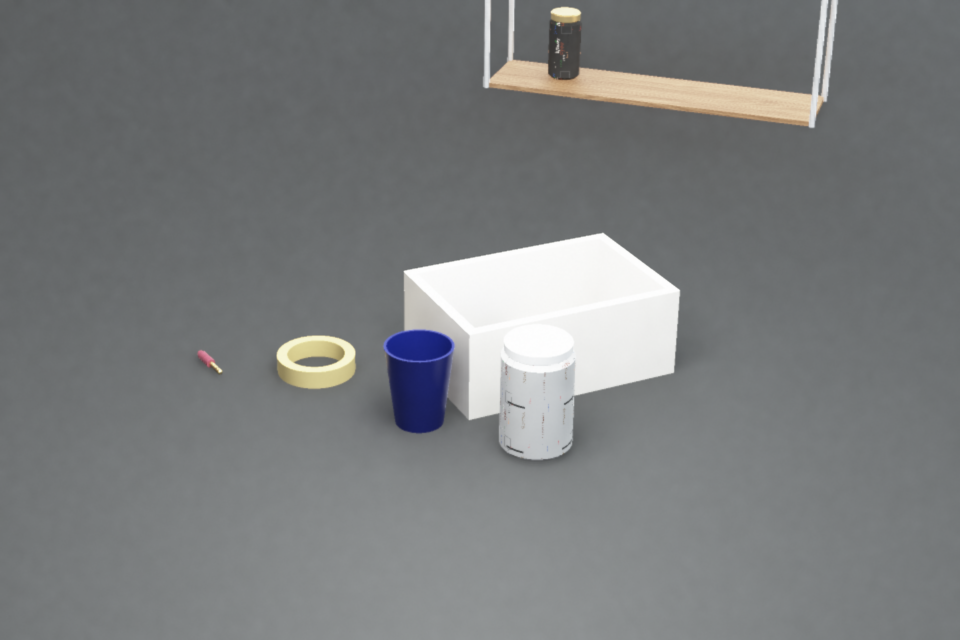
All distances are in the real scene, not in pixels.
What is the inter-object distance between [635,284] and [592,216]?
0.457 meters

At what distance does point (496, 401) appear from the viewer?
214.1 centimetres

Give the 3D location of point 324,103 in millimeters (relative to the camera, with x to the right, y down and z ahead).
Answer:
(-290, -403, 3177)

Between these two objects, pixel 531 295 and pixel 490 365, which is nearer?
pixel 490 365

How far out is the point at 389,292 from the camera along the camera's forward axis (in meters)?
2.458

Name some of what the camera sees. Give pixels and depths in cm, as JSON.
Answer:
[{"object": "jar", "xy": [537, 392], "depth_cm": 199.8}]

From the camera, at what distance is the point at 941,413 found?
2.164 metres

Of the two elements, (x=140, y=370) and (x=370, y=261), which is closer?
(x=140, y=370)

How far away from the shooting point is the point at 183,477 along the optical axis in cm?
200.4

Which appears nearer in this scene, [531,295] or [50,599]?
[50,599]

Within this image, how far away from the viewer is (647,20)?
12.070 ft

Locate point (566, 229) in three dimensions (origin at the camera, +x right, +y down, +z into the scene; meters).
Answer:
(0.135, -0.142, 2.668)

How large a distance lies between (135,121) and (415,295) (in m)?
1.065

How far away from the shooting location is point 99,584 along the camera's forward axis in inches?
71.34

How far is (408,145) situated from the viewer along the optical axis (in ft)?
9.802

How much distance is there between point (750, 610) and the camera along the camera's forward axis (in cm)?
178.6

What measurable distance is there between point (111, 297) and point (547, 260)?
2.065 feet

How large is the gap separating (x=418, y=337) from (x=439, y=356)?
35 mm
